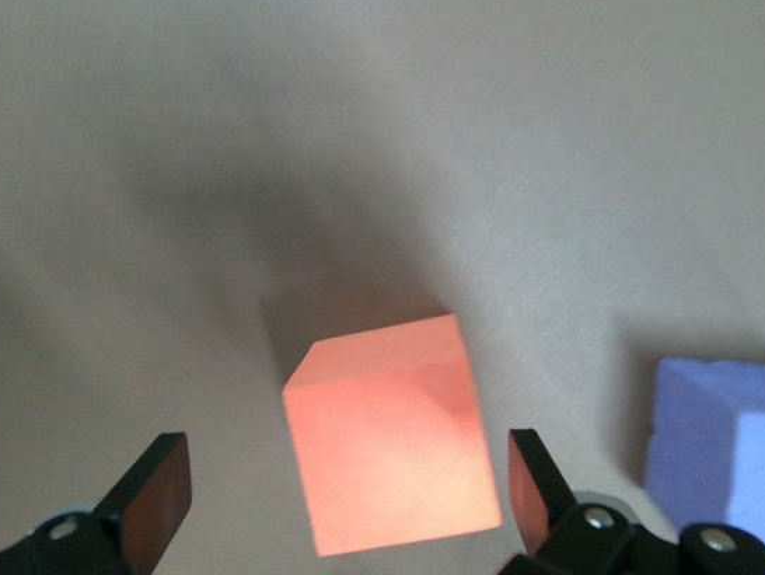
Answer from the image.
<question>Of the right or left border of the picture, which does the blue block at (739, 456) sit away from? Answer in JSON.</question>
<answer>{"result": "left"}</answer>
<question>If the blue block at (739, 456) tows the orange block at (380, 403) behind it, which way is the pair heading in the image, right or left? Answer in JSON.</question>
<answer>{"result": "right"}</answer>
